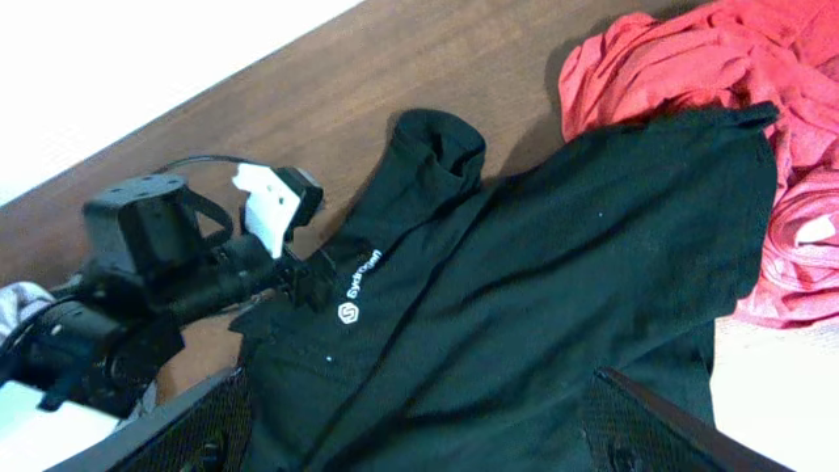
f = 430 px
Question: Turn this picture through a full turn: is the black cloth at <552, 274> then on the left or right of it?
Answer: Right

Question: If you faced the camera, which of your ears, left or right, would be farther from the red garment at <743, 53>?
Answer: Right

